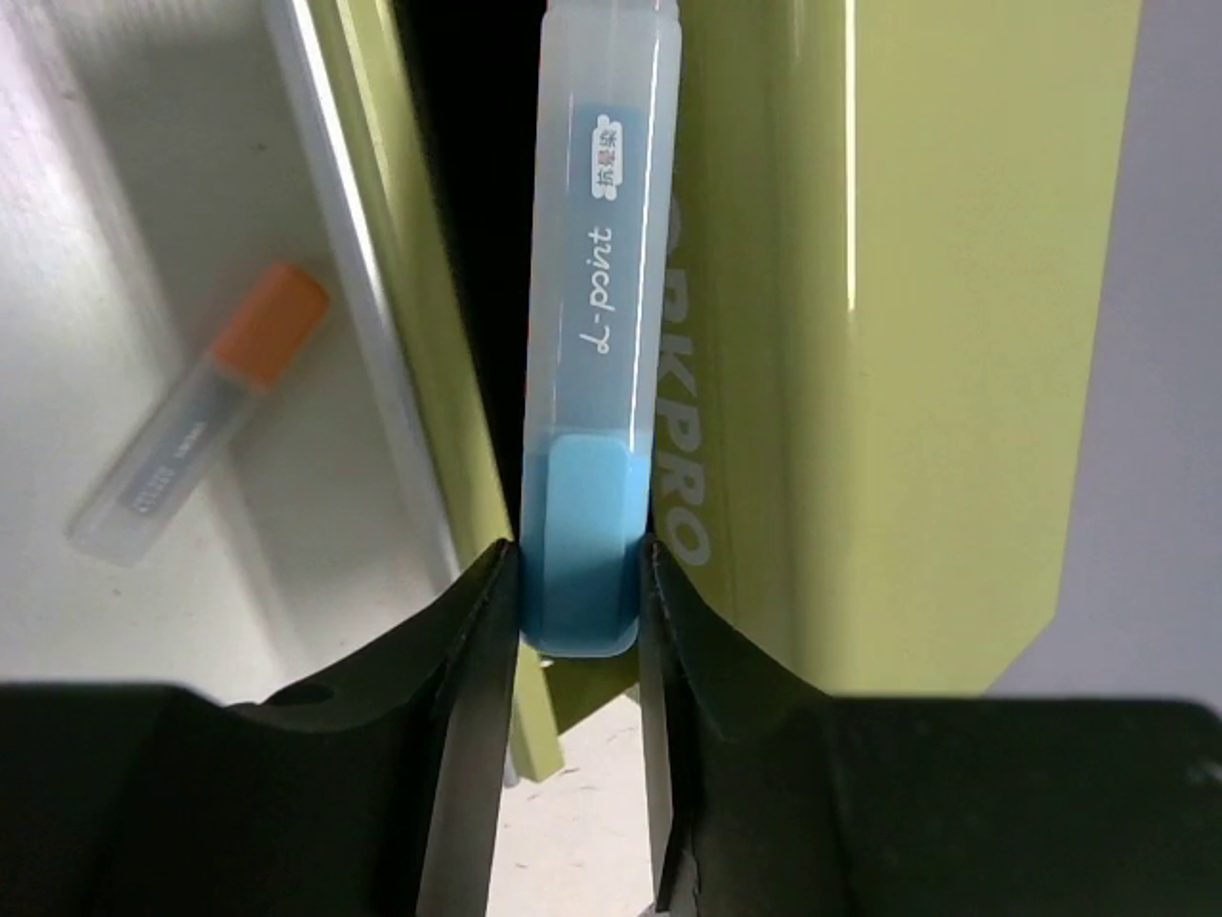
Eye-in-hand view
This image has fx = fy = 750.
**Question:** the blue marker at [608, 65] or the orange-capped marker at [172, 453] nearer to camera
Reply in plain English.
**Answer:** That would be the blue marker.

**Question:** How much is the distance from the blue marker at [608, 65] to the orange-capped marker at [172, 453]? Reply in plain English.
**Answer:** Best guess: 20.5 centimeters.

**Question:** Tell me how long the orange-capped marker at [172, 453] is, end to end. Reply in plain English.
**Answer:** 11.9 centimeters or so.

